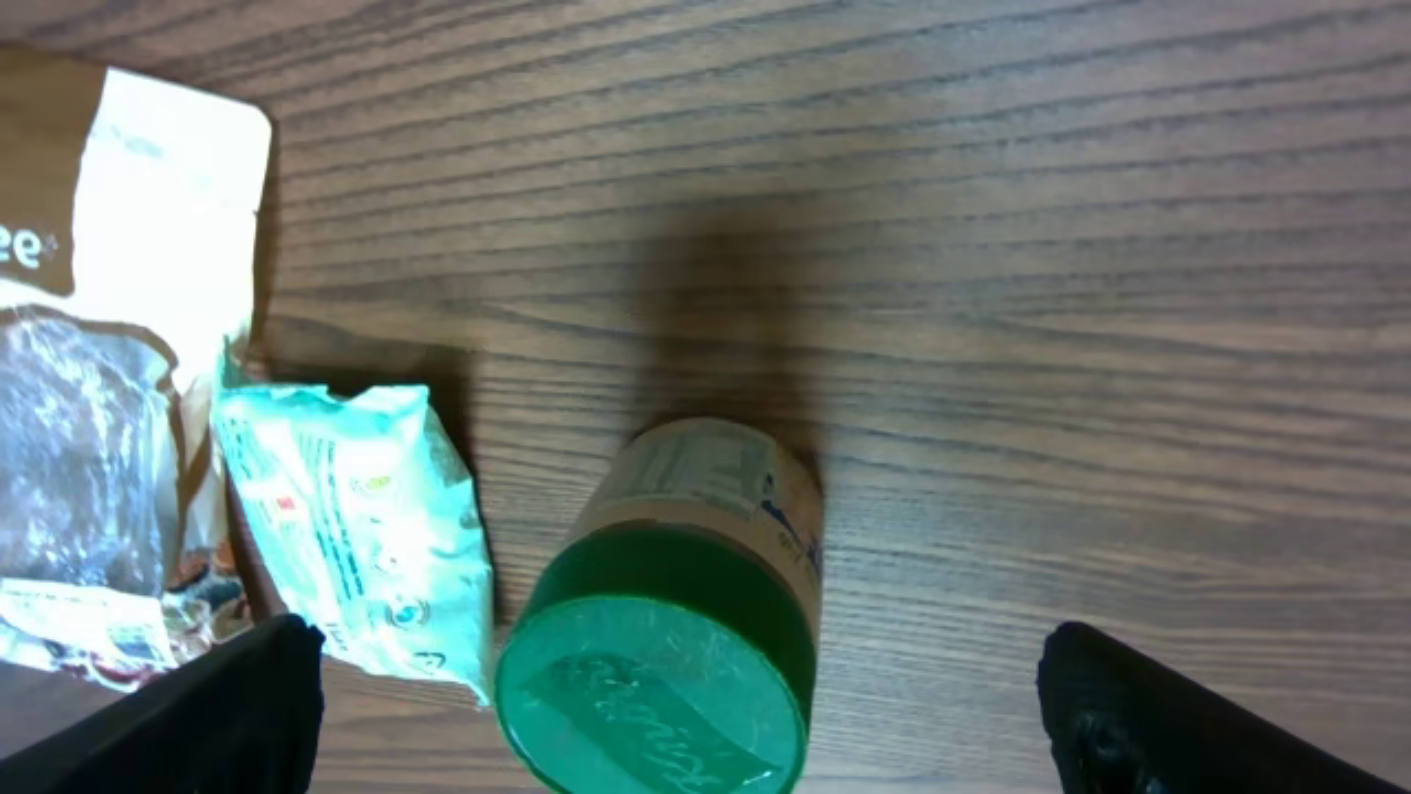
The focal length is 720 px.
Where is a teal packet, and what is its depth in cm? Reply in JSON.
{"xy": [349, 477], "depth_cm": 19.8}
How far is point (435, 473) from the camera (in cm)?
20.8
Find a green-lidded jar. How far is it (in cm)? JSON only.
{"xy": [658, 662], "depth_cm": 13.5}
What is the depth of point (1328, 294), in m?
0.167
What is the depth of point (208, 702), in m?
0.073
